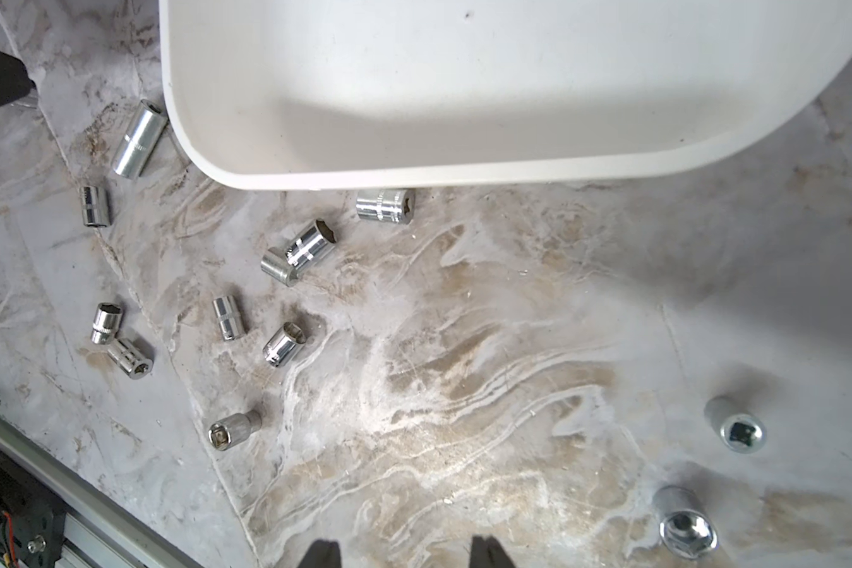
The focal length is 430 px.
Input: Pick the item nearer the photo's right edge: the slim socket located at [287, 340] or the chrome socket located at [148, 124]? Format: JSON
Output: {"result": "the slim socket"}
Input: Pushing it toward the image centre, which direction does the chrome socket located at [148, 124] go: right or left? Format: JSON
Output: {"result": "right"}
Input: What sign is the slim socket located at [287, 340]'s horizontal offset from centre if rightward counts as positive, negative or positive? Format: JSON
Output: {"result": "negative"}
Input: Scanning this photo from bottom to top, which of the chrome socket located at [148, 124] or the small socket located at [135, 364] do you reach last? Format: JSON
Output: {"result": "the chrome socket"}
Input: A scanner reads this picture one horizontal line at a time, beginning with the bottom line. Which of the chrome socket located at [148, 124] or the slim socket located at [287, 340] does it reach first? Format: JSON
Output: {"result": "the slim socket"}
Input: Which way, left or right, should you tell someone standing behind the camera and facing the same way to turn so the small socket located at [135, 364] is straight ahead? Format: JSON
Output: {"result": "left"}
